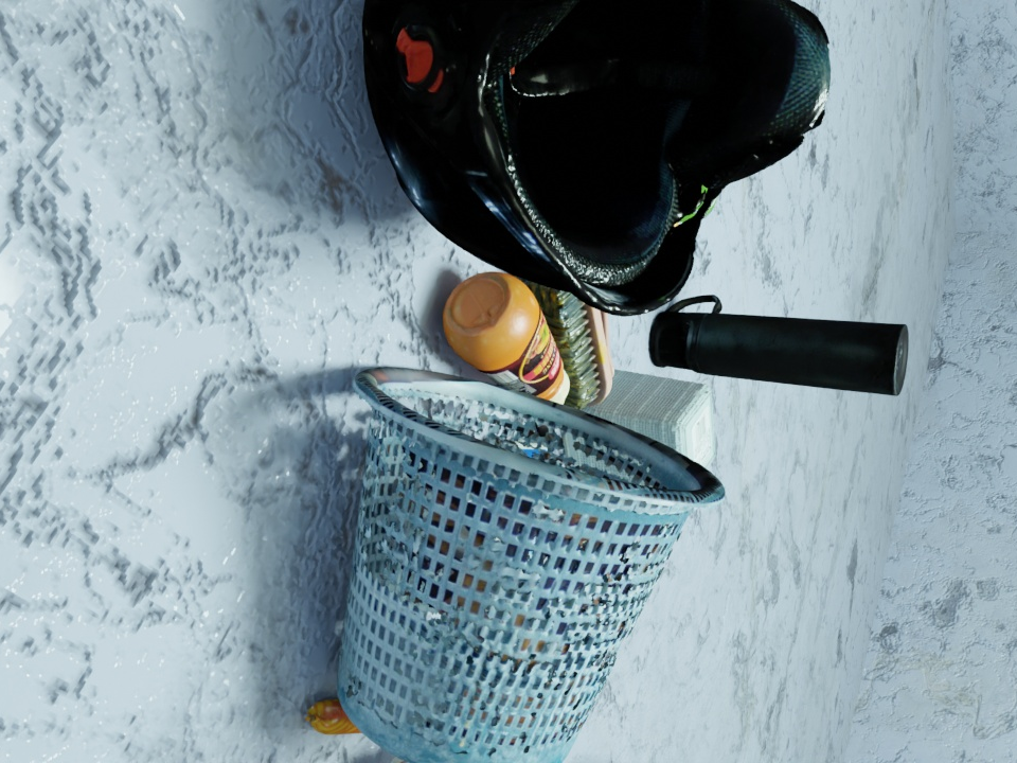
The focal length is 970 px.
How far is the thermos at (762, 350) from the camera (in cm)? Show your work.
Opposite edges: (652, 326), (907, 365)
Actual size across the line of sight ≈ 25.6 cm
Apparent size = √((907 - 652)² + (365 - 326)²) = 258 px
Depth = focal length · actual size / apparent size = 970 · 25.6 / 258 = 96.2 cm
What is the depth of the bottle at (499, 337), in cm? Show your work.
Opposite edges: (496, 272), (553, 402)
Actual size across the line of sight ≈ 10.3 cm
Apparent size = √((553 - 496)² + (402 - 272)²) = 142 px
Depth = focal length · actual size / apparent size = 970 · 10.3 / 142 = 70.4 cm
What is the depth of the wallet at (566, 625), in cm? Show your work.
Opposite edges: (588, 565), (588, 682)
Actual size across the line of sight ≈ 10.6 cm
Apparent size = 682 - 565 = 117 px
Depth = focal length · actual size / apparent size = 970 · 10.6 / 117 = 87.9 cm
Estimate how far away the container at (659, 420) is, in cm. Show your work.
Opposite edges: (588, 407), (712, 464)
Actual size across the line of sight ≈ 12.1 cm
Apparent size = √((712 - 588)² + (464 - 407)²) = 136 px
Depth = focal length · actual size / apparent size = 970 · 12.1 / 136 = 86.3 cm
